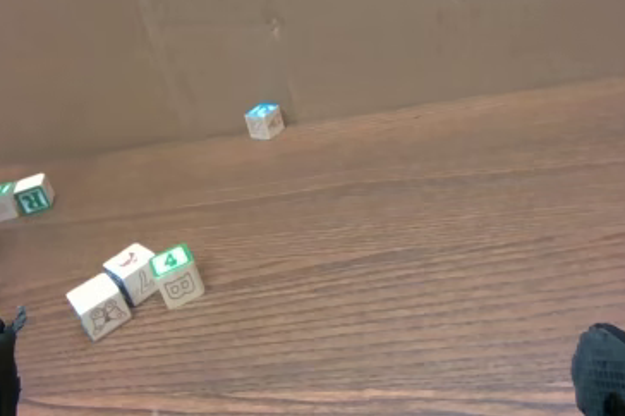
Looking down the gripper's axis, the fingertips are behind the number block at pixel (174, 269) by 25.1 centimeters.
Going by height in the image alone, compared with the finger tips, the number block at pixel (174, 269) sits higher.
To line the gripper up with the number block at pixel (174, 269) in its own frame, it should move 9.8 centimeters left and 17.3 centimeters down.
